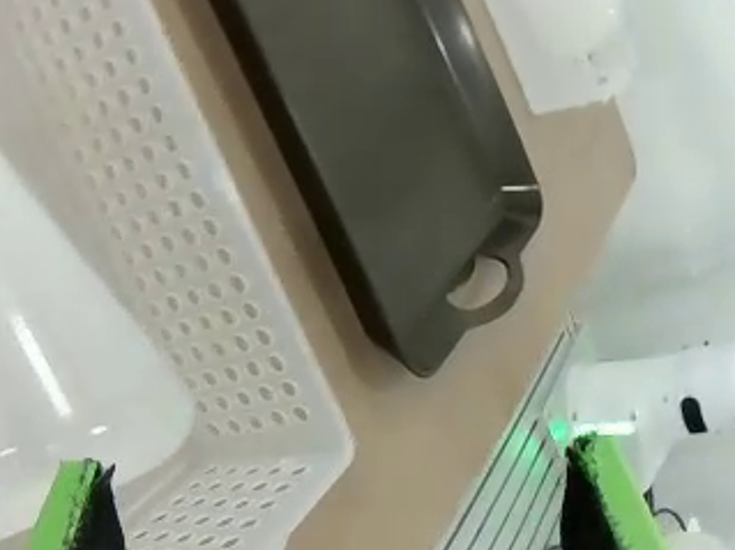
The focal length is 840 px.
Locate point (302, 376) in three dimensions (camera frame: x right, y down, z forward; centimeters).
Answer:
(-2.5, 3.9, 31.9)

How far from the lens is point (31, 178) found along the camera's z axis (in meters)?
0.32

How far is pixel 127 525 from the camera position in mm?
315

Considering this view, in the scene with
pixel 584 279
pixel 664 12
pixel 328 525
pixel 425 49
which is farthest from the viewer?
pixel 664 12

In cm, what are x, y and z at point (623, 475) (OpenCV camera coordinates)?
(4.0, 3.1, 12.4)

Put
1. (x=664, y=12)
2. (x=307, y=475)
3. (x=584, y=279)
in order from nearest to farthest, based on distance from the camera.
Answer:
(x=307, y=475)
(x=584, y=279)
(x=664, y=12)

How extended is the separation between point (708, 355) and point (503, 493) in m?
0.33

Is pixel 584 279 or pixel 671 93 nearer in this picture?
pixel 584 279

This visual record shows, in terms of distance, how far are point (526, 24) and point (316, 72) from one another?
14.25 inches

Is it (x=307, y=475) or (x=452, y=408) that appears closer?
(x=307, y=475)

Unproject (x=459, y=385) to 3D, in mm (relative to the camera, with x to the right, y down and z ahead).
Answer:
(63, 76, 565)

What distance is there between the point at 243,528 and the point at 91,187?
149 mm

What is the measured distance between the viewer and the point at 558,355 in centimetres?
108.9

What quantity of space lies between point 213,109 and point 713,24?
148.0 cm

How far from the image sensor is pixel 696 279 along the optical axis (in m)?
1.81

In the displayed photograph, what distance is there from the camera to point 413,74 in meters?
0.60

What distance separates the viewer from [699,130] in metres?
1.69

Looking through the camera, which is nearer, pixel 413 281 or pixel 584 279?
pixel 413 281

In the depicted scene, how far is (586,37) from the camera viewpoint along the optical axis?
2.612ft

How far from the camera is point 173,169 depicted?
304 mm

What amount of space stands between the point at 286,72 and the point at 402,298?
155 millimetres

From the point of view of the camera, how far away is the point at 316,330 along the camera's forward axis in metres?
0.45

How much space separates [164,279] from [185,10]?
6.61 inches
